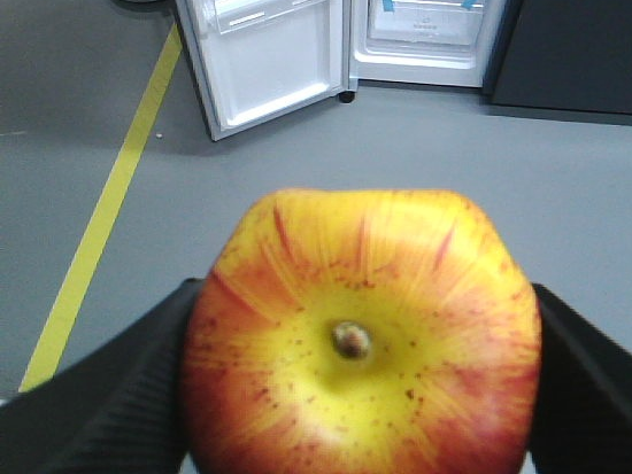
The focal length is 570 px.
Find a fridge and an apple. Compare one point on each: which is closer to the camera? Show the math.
Fridge: pixel (294, 12), depth ≈ 121.1 cm
Apple: pixel (363, 333), depth ≈ 9.7 cm
Comparison: 9.7 < 121.1
Closer to the camera: apple
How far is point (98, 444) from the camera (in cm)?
6.8
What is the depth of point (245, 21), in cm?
112.6
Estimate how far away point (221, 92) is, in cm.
126.2
